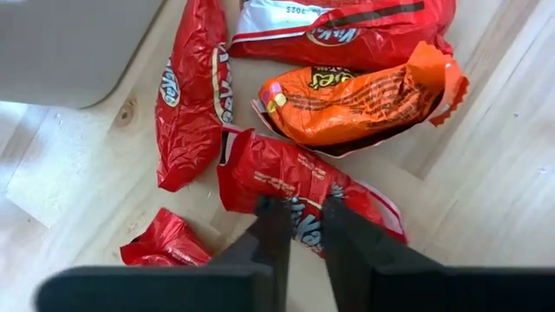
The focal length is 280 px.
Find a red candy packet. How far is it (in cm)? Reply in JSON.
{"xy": [195, 96], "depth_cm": 10.5}
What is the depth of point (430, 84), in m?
0.083
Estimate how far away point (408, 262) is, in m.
0.059
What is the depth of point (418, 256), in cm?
6.2
